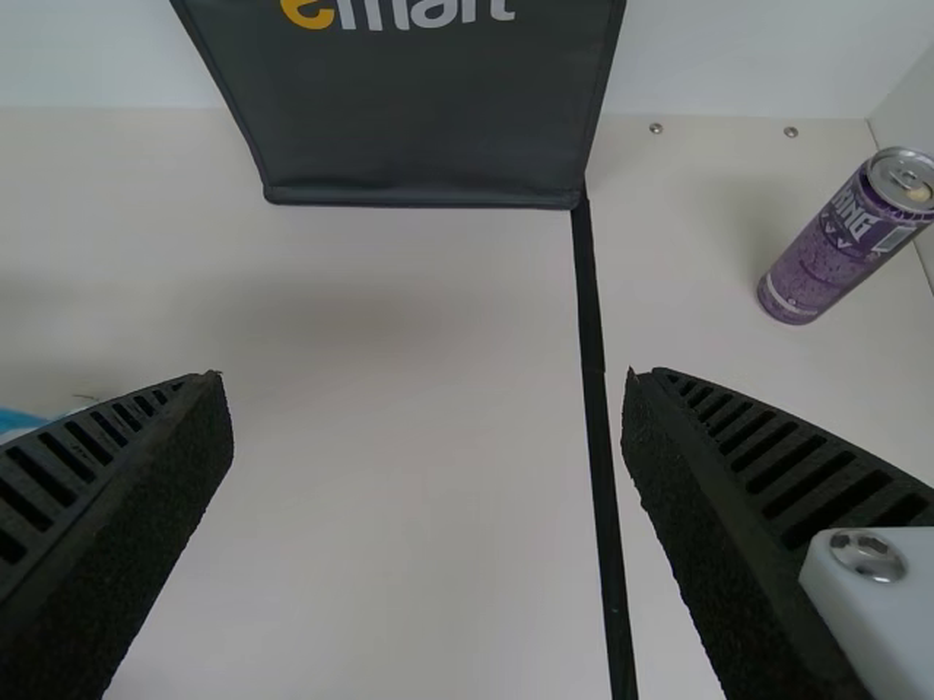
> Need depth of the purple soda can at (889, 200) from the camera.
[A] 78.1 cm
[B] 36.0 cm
[B]
